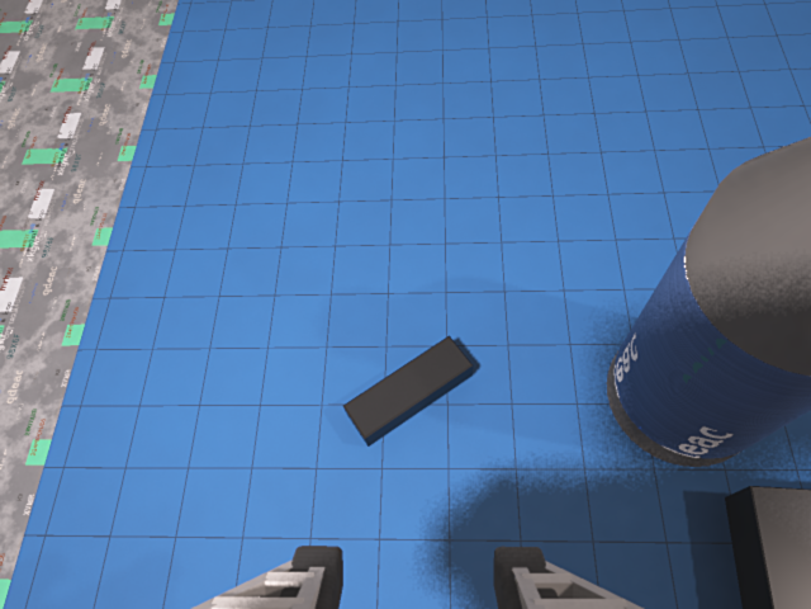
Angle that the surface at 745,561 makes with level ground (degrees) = 90
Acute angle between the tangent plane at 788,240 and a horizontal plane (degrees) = 61
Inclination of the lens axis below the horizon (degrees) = 62
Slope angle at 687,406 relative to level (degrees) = 90
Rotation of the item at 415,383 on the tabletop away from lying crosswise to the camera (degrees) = 34
